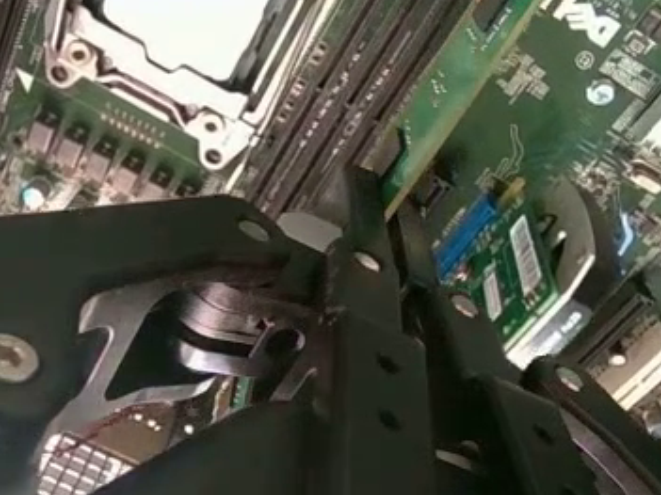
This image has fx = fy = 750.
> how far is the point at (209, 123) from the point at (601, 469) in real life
Approx. 16.6 cm.
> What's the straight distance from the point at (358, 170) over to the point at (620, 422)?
Approx. 7.7 cm.
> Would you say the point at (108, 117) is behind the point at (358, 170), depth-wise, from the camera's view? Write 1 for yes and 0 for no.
1
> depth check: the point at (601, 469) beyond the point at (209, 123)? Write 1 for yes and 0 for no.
0
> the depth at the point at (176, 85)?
Approx. 23.2 cm.
